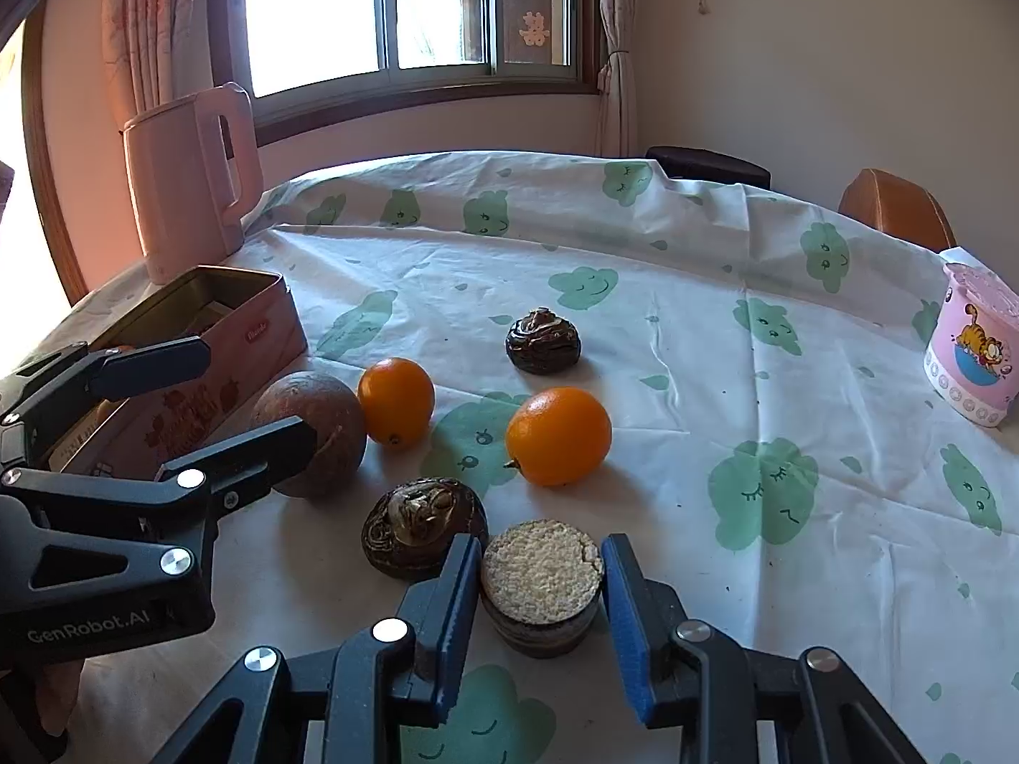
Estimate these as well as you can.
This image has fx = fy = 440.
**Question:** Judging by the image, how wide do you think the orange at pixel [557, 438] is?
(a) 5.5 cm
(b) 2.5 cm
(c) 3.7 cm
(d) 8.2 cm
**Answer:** c

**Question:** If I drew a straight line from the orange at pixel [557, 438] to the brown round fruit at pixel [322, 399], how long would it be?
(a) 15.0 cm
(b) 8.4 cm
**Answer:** b

